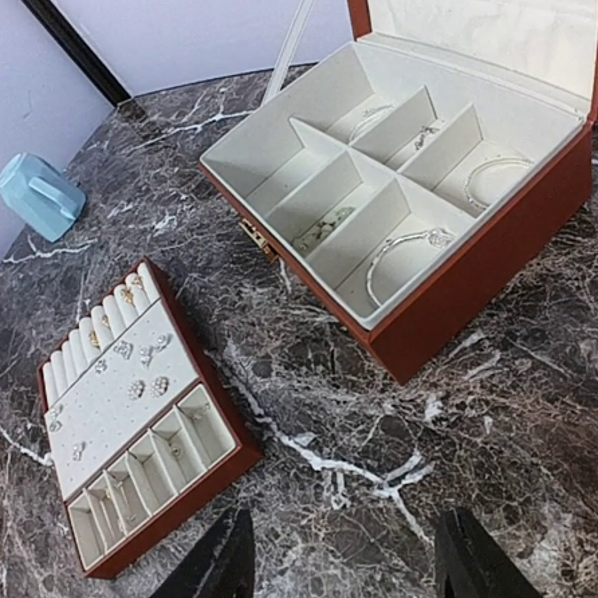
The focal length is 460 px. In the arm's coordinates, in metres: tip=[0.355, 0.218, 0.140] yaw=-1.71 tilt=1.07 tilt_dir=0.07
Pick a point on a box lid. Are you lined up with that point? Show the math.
Box lid: at (553, 28)
Going straight down, the gripper lands at: (445, 546)
Error right in the picture: about 0.116 m
Error up in the picture: about 0.237 m
Picture right, in the arm's axes = (cos(yaw), sin(yaw)) = (cos(-1.71), sin(-1.71)) = (-0.139, -0.990)
Picture up, in the arm's axes = (-sin(yaw), cos(yaw)) = (0.990, -0.139)
Move = error right * picture right + error up * picture up = 0.116 * (-0.139, -0.990) + 0.237 * (0.990, -0.139) = (0.219, -0.148) m
Target = tip + move = (0.355, 0.218) + (0.219, -0.148) = (0.574, 0.070) m
Distance to move = sqrt(0.219^2 + (-0.148)^2) = 0.264 m
Lined up (within 0.02 m)? 0.264 >= 0.02, so no
